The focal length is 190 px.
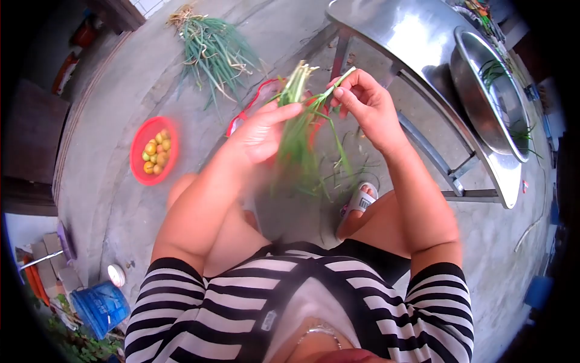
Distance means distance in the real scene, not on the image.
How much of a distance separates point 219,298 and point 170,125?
634 mm

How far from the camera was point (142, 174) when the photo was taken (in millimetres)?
572

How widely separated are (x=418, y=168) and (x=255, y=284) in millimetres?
291

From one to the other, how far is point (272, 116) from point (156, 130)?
2.023 feet

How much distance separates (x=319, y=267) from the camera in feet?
0.817

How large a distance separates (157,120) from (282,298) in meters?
0.753

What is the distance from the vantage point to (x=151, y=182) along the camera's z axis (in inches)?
22.81

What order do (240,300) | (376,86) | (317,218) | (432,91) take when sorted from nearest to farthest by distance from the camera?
1. (240,300)
2. (376,86)
3. (432,91)
4. (317,218)

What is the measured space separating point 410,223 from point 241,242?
358mm

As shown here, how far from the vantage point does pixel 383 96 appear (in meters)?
0.218

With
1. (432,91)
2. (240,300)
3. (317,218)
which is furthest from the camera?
(317,218)

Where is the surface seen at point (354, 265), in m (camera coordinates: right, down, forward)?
(0.100, 0.127, 0.240)

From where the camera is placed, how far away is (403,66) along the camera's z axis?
0.281 meters

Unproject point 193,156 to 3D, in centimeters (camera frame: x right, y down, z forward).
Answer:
(-35.6, -8.9, 64.3)

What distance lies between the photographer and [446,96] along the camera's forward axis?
0.913 feet

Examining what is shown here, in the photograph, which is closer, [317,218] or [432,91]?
[432,91]

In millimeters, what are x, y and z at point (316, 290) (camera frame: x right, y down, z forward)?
(39, 149, 217)

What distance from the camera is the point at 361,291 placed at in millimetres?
191

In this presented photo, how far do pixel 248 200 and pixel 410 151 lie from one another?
0.624 metres

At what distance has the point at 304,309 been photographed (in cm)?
19.2

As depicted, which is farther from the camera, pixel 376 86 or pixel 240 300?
pixel 376 86

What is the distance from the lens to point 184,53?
556 mm

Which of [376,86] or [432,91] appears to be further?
[432,91]
